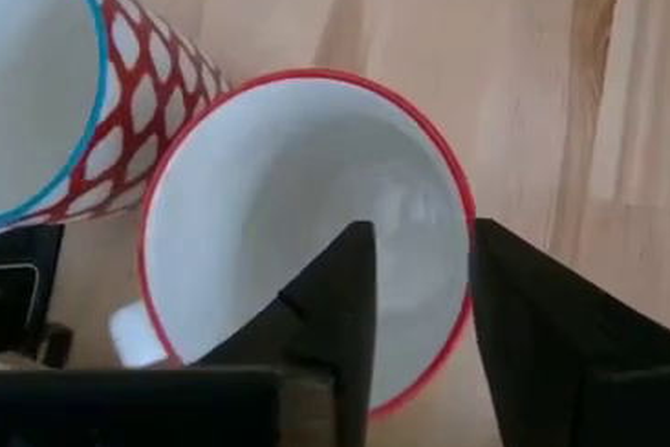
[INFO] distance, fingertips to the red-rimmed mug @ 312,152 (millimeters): 75
